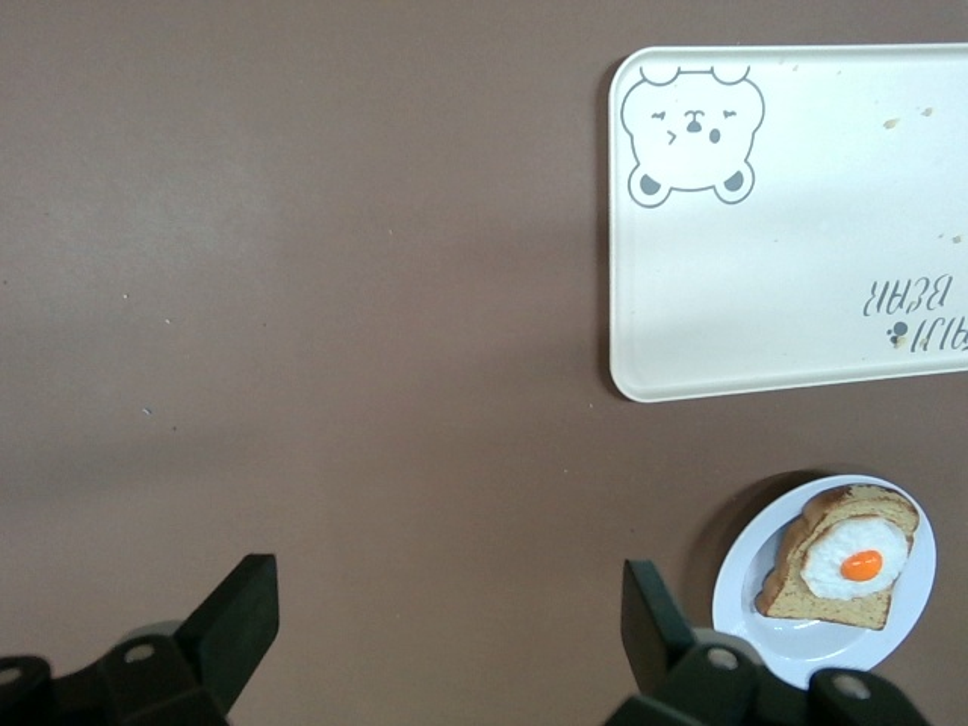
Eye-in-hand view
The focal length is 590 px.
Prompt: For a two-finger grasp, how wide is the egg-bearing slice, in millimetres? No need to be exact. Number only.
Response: 93

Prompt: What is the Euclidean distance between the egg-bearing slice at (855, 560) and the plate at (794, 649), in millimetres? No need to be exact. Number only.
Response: 118

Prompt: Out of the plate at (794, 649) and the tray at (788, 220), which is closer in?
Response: tray

